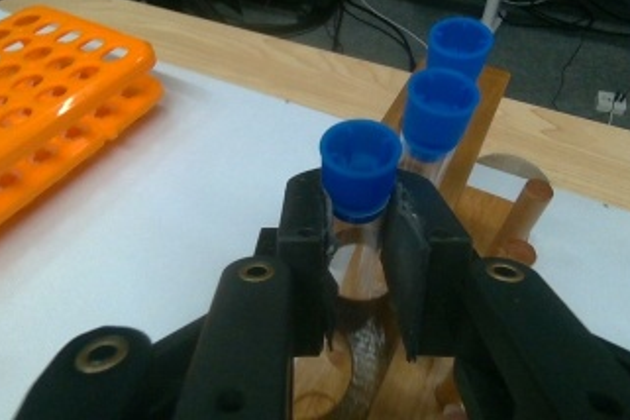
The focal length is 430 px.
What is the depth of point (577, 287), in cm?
19.7
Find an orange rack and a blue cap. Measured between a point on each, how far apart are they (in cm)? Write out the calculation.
Orange rack: pixel (20, 97), depth ≈ 23.3 cm
Blue cap: pixel (358, 144), depth ≈ 7.5 cm
Offset across the image ≈ 17.4 cm
Depth offset = 23.3 - 7.5 = 15.8 cm
Straight-line distance = √(offset across the image² + depth offset²) = √(17.4² + 15.8²) = 23.5 cm
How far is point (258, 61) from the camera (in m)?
0.369
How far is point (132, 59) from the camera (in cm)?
25.5
